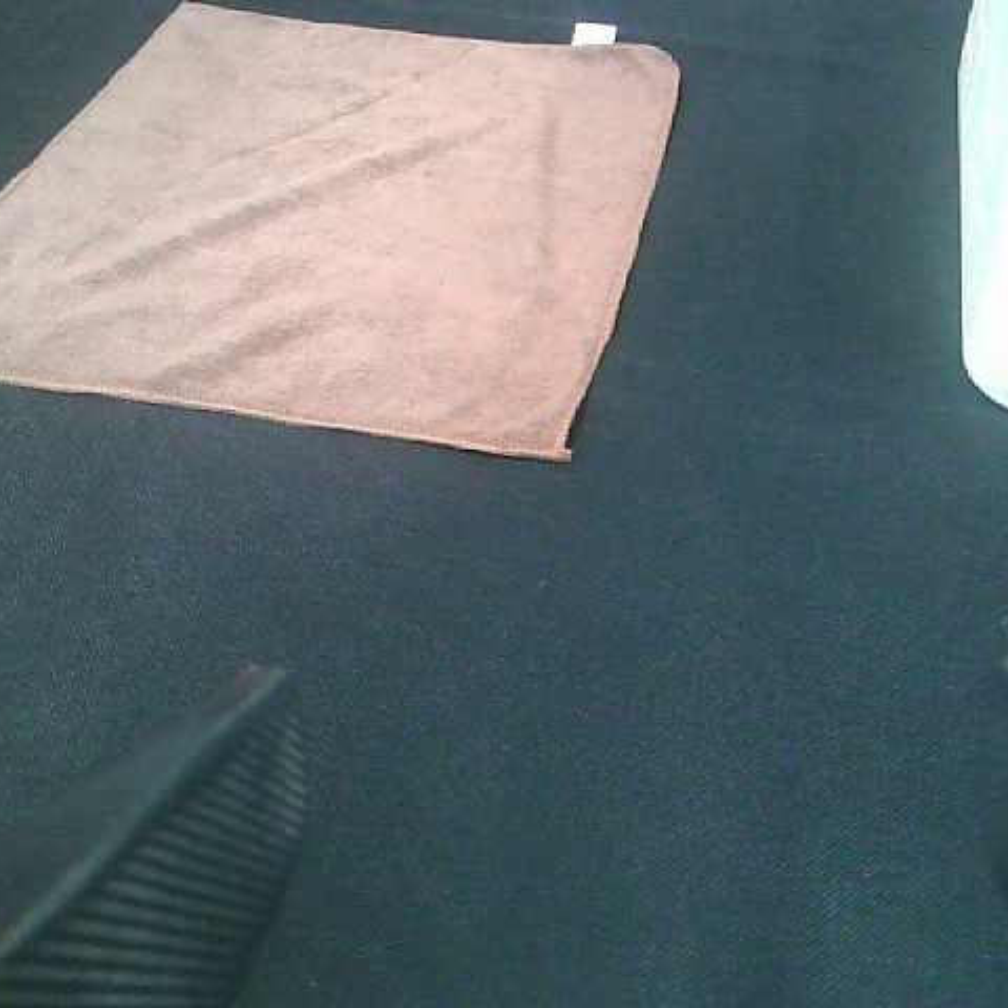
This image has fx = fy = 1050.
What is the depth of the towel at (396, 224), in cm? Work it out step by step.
Physical span ≈ 33.2 cm
Edge pixels: (21, 170), (633, 258)
Span in the image = √((633 − 21)² + (258 − 170)²) = 618 px
Depth = focal length × physical span ÷ span in the image = 1050 × 33.2 ÷ 618 = 56.4 cm
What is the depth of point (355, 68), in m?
0.64
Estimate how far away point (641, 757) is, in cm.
37.5
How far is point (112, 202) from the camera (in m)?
0.55
